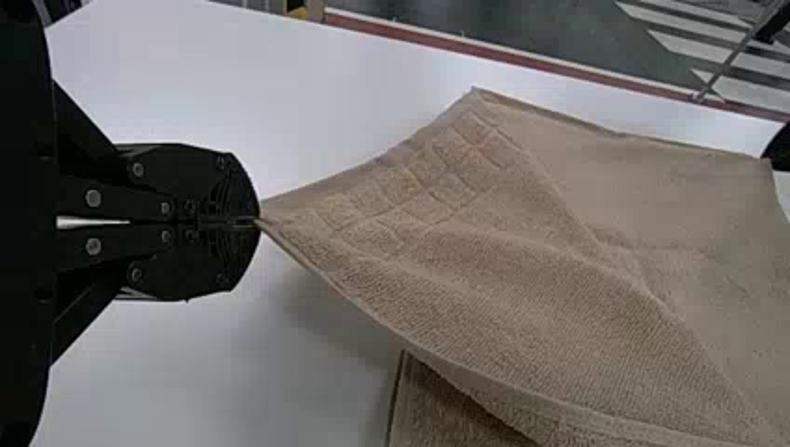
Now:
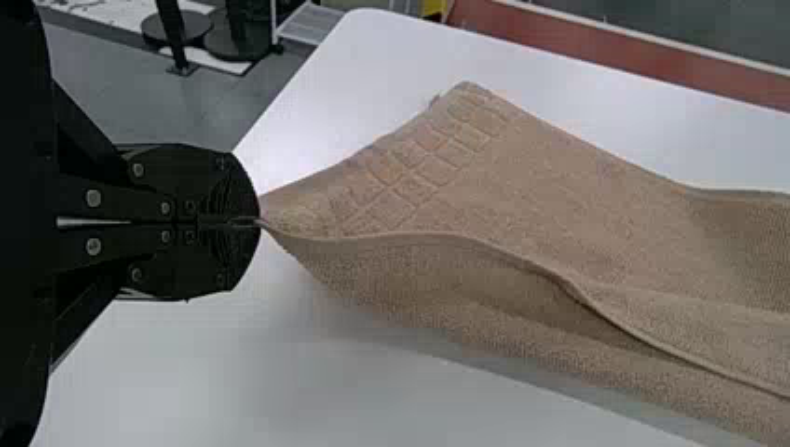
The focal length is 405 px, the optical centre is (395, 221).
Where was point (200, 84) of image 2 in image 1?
hidden
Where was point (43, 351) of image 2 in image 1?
on the gripper
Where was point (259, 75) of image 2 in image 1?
hidden
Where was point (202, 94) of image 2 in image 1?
hidden
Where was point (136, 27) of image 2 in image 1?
out of view
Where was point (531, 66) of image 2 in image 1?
[315, 38]
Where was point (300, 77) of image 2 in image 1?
hidden
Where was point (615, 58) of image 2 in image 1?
hidden
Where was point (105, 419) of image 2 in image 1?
out of view
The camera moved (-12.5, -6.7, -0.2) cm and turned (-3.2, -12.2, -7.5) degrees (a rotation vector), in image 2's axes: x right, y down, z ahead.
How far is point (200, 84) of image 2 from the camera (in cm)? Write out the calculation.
In image 1: hidden, so can't triangulate
Depth by eye: about 172.2 cm
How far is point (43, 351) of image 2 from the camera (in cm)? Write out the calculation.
In image 1: it moves with the camera, so can't triangulate
Depth by eye: about 9.3 cm
